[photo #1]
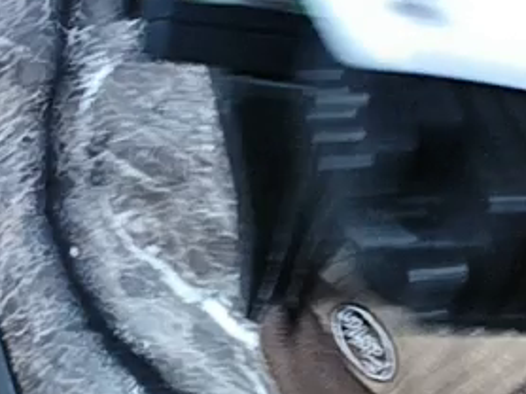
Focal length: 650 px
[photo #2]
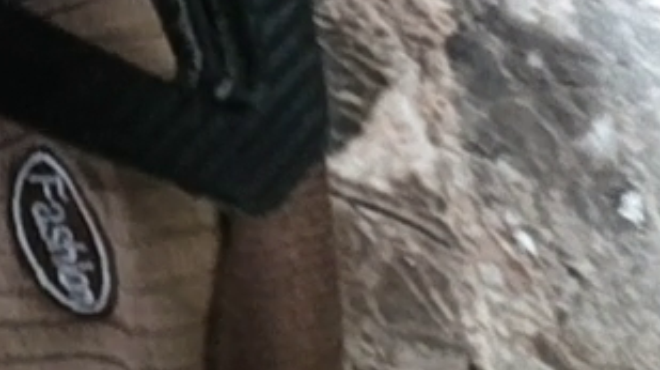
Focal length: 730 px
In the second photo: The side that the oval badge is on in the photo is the left.
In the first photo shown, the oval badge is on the right.
